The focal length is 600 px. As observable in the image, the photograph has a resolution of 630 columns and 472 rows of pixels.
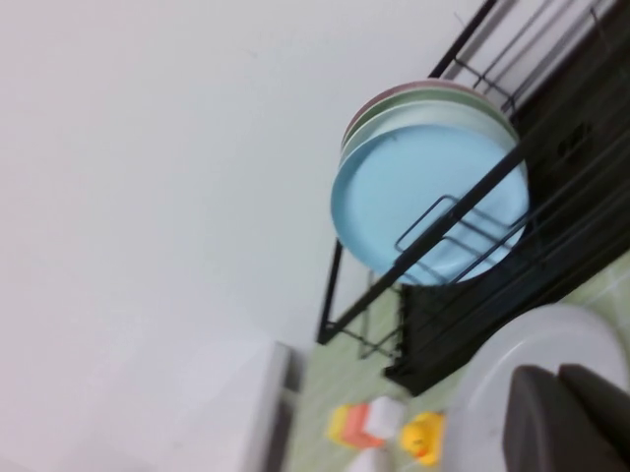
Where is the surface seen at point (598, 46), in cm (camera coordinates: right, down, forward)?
(29.2, -20.7, 61.5)

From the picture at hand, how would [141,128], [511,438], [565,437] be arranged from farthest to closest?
[141,128]
[511,438]
[565,437]

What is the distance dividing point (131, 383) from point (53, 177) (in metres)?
0.479

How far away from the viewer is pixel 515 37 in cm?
65.5

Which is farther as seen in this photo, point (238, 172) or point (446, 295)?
point (238, 172)

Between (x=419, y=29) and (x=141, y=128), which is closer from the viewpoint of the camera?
(x=419, y=29)

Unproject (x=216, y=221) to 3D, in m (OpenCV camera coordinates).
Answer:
(-0.142, -0.040, 0.876)

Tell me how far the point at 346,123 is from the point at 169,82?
224 mm

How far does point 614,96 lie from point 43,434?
1284 mm

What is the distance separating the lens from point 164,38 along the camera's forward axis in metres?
0.706

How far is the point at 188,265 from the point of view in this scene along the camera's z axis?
0.944 meters

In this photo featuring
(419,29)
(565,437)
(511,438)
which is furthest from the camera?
(419,29)

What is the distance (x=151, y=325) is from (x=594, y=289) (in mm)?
770

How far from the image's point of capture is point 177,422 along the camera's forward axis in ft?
4.075

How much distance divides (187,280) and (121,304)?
0.140 m

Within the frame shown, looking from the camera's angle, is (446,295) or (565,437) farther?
(446,295)

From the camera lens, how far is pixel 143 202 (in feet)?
2.849

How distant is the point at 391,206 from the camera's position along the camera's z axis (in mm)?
593

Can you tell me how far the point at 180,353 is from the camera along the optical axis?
3.593ft

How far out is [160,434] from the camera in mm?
1278

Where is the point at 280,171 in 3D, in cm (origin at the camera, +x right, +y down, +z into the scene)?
(-4.4, -10.4, 80.1)

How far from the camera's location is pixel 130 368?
113.4 centimetres

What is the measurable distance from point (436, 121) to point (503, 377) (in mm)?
226
